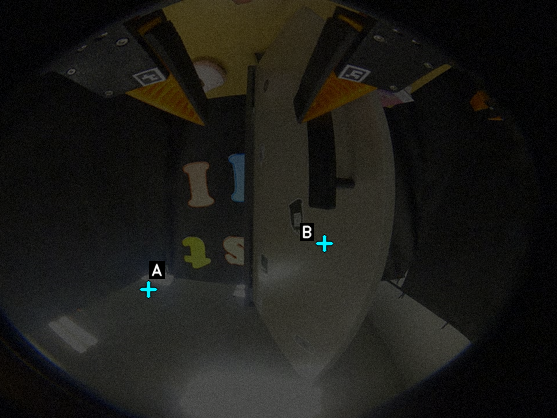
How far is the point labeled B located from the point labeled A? 320.2 cm.
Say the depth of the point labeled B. 17.5 cm.
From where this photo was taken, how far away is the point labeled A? 214.5 cm.
